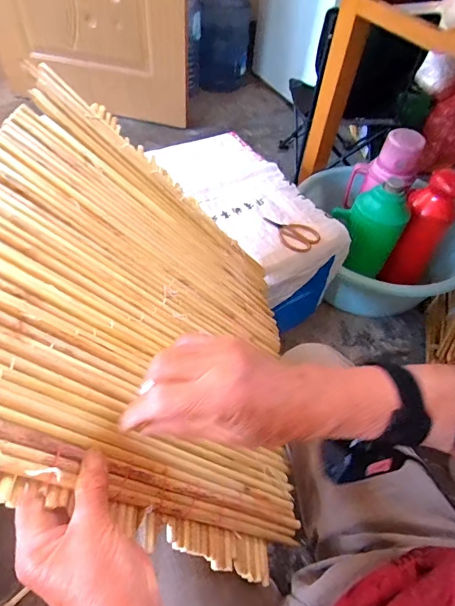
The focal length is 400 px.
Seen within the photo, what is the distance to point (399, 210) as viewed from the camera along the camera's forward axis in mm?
835

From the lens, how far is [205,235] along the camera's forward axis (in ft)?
1.910

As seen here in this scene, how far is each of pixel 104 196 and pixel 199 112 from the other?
128.6 centimetres

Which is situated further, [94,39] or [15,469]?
[94,39]

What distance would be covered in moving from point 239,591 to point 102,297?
1.017 feet

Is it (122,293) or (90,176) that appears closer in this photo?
(122,293)

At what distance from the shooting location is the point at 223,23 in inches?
57.37

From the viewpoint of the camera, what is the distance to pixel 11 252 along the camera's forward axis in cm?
30.8

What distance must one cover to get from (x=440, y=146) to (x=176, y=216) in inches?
45.23

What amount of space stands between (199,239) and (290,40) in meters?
1.402

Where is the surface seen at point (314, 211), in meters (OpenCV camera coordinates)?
(0.179, -0.187, 0.817)

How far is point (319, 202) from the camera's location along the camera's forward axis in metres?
1.198

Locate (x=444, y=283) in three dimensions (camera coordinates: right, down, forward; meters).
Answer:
(0.452, -0.041, 0.825)

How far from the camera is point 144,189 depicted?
1.654 feet

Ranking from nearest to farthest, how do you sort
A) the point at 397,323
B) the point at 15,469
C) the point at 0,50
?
the point at 15,469 < the point at 397,323 < the point at 0,50

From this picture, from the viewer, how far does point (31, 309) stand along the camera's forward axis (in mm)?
298

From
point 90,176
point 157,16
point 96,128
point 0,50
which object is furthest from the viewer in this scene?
point 0,50

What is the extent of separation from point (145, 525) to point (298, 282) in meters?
0.564

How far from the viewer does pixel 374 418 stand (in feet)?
0.936

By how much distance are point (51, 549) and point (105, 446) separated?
0.073m

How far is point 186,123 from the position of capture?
1.461 metres

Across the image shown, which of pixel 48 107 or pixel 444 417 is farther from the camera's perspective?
pixel 48 107

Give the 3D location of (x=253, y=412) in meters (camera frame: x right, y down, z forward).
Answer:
(0.016, 0.067, 0.242)
